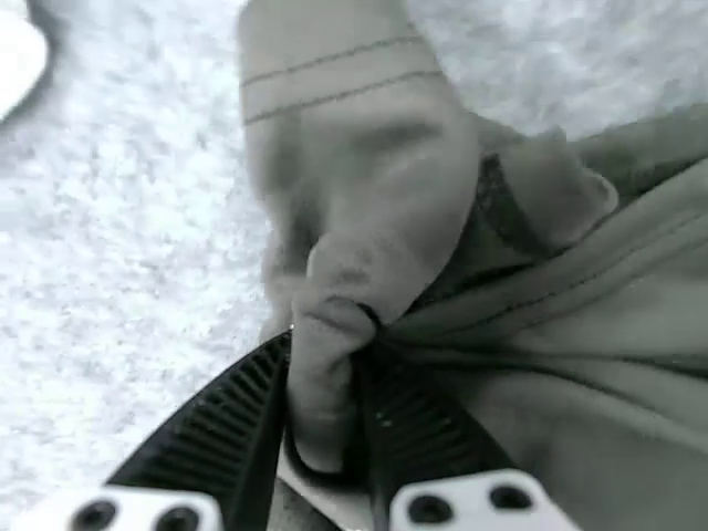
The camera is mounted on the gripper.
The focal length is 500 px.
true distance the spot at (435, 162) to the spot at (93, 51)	2.9 inches
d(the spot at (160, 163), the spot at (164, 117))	0.4 inches
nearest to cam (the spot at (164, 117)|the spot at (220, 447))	The spot at (220, 447)
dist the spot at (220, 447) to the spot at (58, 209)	2.8 inches
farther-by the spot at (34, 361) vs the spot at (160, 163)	0.9 inches
